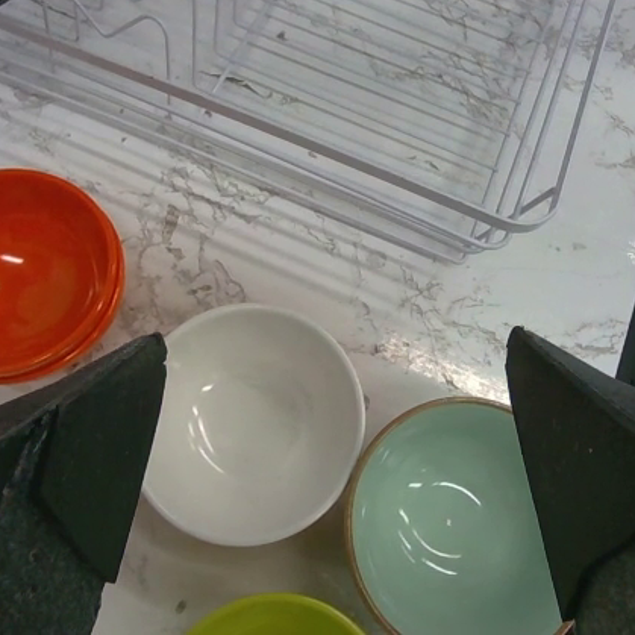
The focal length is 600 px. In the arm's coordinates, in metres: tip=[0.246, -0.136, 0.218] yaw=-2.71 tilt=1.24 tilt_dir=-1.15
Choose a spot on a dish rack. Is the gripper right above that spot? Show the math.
Dish rack: at (387, 65)
Where the gripper would land: (327, 425)
Offset right in the picture ≈ 0.043 m
Offset up in the picture ≈ 0.262 m
Picture right, in the arm's axes = (cos(yaw), sin(yaw)) = (cos(-2.71), sin(-2.71)) = (-0.908, -0.418)
Picture up, in the arm's axes = (-sin(yaw), cos(yaw)) = (0.418, -0.908)
Move = offset right × picture right + offset up × picture up = 0.043 × (-0.908, -0.418) + 0.262 × (0.418, -0.908) = (0.070, -0.256) m
Goal = tip + move = (0.246, -0.136) + (0.070, -0.256) = (0.316, -0.392) m
Length of the move = √(0.070² + (-0.256)²) = 0.265 m
Lined up (within 0.02 m)? 0.265 ≥ 0.02, so no
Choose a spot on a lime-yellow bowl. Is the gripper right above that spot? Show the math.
Lime-yellow bowl: at (262, 613)
Where the gripper would land: (327, 425)
Offset right in the picture ≈ -0.029 m
Offset up in the picture ≈ -0.086 m
Picture right, in the arm's axes = (cos(yaw), sin(yaw)) = (cos(-2.71), sin(-2.71)) = (-0.908, -0.418)
Picture up, in the arm's axes = (-sin(yaw), cos(yaw)) = (0.418, -0.908)
Move = offset right × picture right + offset up × picture up = -0.029 × (-0.908, -0.418) + (-0.086) × (0.418, -0.908) = (-0.010, 0.090) m
Goal = tip + move = (0.246, -0.136) + (-0.010, 0.090) = (0.236, -0.046) m
Length of the move = √((-0.010)² + 0.090²) = 0.091 m
Lined up (within 0.02 m)? 0.091 ≥ 0.02, so no
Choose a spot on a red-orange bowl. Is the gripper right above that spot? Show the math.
Red-orange bowl: at (0, 272)
Where the gripper would land: (327, 425)
Offset right in the picture ≈ -0.182 m
Offset up in the picture ≈ 0.081 m
Picture right, in the arm's axes = (cos(yaw), sin(yaw)) = (cos(-2.71), sin(-2.71)) = (-0.908, -0.418)
Picture up, in the arm's axes = (-sin(yaw), cos(yaw)) = (0.418, -0.908)
Move = offset right × picture right + offset up × picture up = -0.182 × (-0.908, -0.418) + 0.081 × (0.418, -0.908) = (0.199, 0.003) m
Goal = tip + move = (0.246, -0.136) + (0.199, 0.003) = (0.445, -0.133) m
Length of the move = √(0.199² + 0.003²) = 0.199 m
Lined up (within 0.02 m)? 0.199 ≥ 0.02, so no
